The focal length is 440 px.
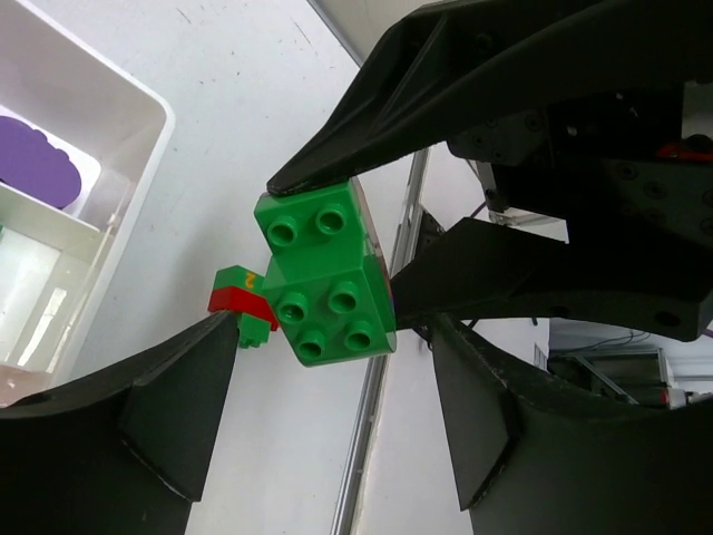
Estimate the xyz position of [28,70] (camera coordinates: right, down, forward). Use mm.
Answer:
(-196, -123, 265)

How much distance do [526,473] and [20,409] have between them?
0.080 m

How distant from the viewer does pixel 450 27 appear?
0.137 metres

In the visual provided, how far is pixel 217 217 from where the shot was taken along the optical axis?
1.341 ft

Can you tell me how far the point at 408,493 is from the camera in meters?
0.546

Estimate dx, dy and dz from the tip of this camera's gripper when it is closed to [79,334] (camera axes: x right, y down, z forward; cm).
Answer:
(-13.3, 1.6, 7.3)

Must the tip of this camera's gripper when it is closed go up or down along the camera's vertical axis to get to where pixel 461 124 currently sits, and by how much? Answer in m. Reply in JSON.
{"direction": "up", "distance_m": 0.057}

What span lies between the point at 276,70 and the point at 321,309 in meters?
0.451

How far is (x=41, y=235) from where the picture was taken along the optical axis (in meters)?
0.280

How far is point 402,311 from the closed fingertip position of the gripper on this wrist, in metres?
0.036

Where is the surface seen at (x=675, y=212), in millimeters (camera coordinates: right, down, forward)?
(99, -18, 131)

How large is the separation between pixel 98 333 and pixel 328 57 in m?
0.455

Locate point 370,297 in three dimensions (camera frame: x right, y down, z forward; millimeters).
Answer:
(7, 7, 130)

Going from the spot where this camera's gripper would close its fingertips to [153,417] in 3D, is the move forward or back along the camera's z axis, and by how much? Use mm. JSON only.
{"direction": "back", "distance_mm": 62}

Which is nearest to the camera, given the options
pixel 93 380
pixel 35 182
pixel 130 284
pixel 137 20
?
pixel 93 380

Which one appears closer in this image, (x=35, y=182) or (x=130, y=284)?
(x=35, y=182)

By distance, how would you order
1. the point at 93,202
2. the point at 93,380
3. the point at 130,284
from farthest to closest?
the point at 130,284 > the point at 93,202 > the point at 93,380

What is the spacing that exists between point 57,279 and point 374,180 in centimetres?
42.5

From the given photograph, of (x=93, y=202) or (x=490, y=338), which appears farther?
(x=490, y=338)

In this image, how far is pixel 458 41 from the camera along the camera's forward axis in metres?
0.139

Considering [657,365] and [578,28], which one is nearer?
[578,28]

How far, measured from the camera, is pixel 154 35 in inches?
15.38

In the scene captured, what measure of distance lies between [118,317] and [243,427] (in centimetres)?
14.7

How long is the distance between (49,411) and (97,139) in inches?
12.06

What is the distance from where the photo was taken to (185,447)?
0.344ft

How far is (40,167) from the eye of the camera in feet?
0.892

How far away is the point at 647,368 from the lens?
2610 millimetres
